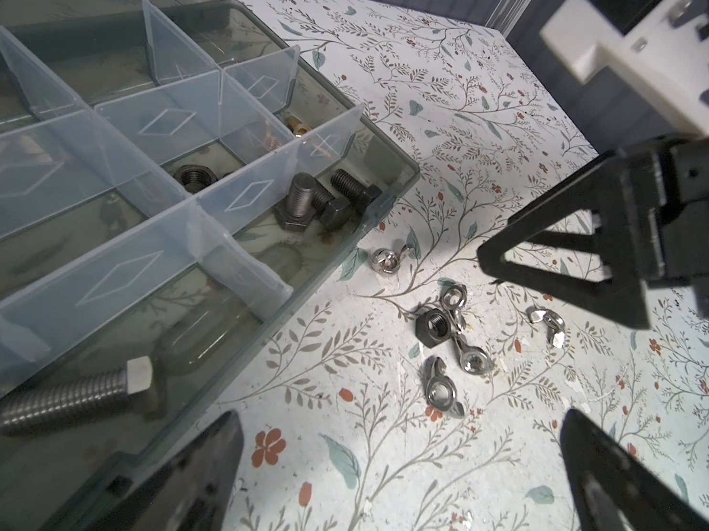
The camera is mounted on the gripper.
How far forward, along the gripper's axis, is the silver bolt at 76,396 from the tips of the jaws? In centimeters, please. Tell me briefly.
Close to 2.8 cm.
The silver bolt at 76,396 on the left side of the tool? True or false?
True.
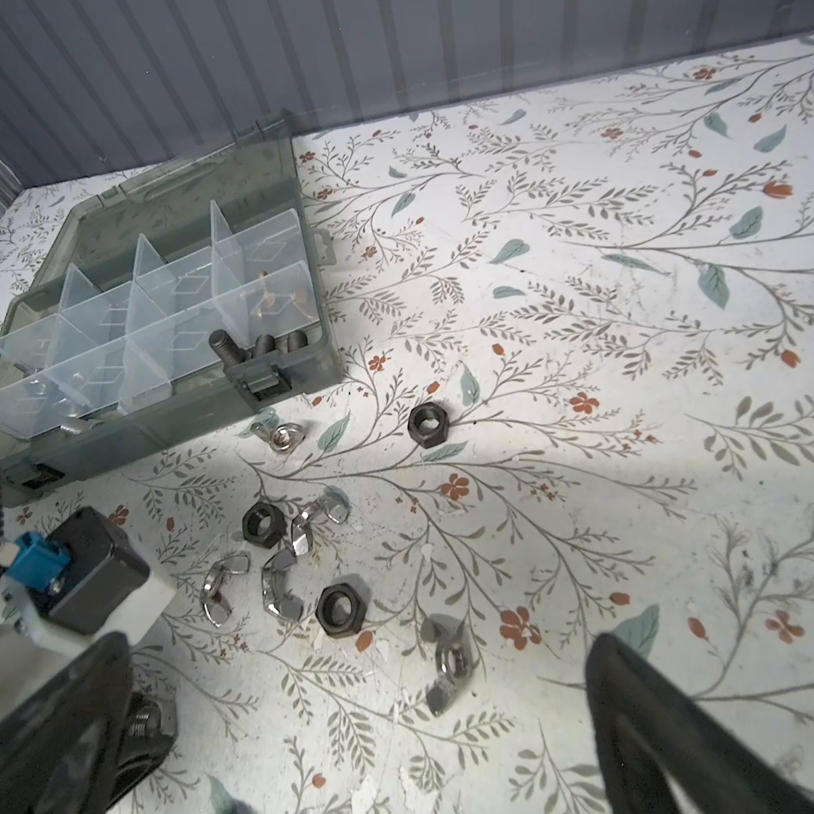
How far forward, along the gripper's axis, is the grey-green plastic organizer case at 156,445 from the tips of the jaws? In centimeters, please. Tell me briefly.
Close to 22.9 cm.
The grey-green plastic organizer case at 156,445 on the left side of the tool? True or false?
True.
